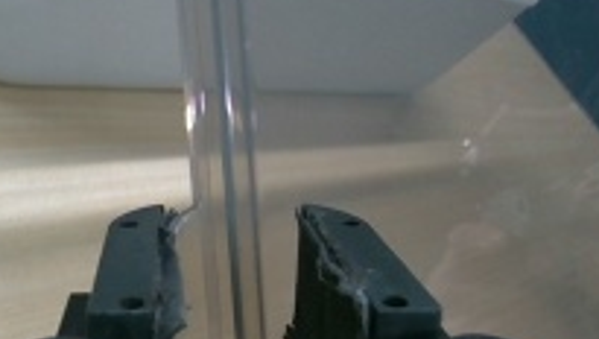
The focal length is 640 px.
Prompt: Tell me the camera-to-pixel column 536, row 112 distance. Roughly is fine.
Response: ~246 millimeters.

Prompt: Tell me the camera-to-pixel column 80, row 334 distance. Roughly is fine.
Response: ~72 millimeters.

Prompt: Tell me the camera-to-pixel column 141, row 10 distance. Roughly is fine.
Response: ~195 millimeters.

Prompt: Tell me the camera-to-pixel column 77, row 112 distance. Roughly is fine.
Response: ~210 millimeters.

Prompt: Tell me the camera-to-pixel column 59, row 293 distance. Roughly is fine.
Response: ~165 millimeters.

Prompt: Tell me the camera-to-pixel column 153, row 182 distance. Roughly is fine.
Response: ~215 millimeters.

